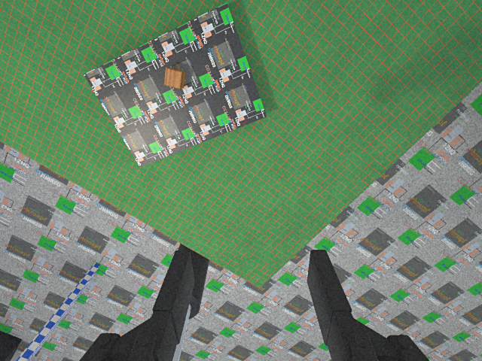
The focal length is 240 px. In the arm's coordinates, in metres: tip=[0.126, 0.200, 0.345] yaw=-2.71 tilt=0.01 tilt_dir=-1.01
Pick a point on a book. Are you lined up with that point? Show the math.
Book: at (190, 108)
Going straight down, the gripper lands at: (248, 143)
Error right in the image ≈ -0.079 m
Error up in the image ≈ 0.057 m
Image right, in the arm's axes = (cos(yaw), sin(yaw)) = (cos(-2.71), sin(-2.71)) = (-0.908, -0.418)
Image up, in the arm's axes = (-sin(yaw), cos(yaw)) = (0.418, -0.908)
Move = error right × image right + error up × image up = -0.079 × (-0.908, -0.418) + 0.057 × (0.418, -0.908) = (0.096, -0.019) m
Goal = tip + move = (0.126, 0.200) + (0.096, -0.019) = (0.222, 0.181) m
Length of the move = √(0.096² + (-0.019)²) = 0.098 m
Lined up (within 0.02 m)? 0.098 ≥ 0.02, so no
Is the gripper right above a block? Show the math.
Block: at (175, 78)
Going straight down, the gripper lands at: (248, 143)
Error right in the image ≈ -0.089 m
Error up in the image ≈ 0.096 m
Image right, in the arm's axes = (cos(yaw), sin(yaw)) = (cos(-2.71), sin(-2.71)) = (-0.908, -0.418)
Image up, in the arm's axes = (-sin(yaw), cos(yaw)) = (0.418, -0.908)
Move = error right × image right + error up × image up = -0.089 × (-0.908, -0.418) + 0.096 × (0.418, -0.908) = (0.121, -0.050) m
Goal = tip + move = (0.126, 0.200) + (0.121, -0.050) = (0.247, 0.150) m
Length of the move = √(0.121² + (-0.050)²) = 0.131 m
Lined up (within 0.02 m)? 0.131 ≥ 0.02, so no
